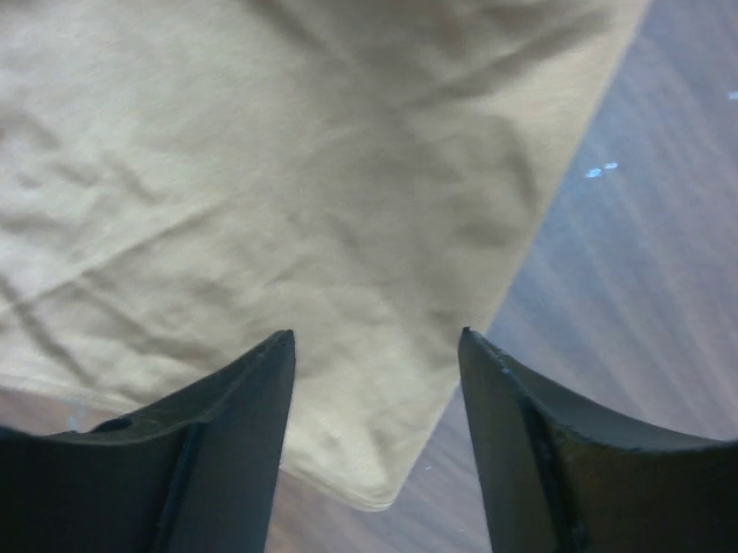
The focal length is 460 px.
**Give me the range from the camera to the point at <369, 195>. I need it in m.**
0.185 metres.

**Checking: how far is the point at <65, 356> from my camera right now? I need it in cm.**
I'd estimate 23.4 centimetres.

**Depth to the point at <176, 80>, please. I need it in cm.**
That's 17.1 centimetres.

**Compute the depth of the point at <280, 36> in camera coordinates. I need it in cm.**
I'd say 16.2 centimetres.

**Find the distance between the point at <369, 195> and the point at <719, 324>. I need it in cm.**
Roughly 16.5 centimetres.

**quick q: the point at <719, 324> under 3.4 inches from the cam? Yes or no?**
No.

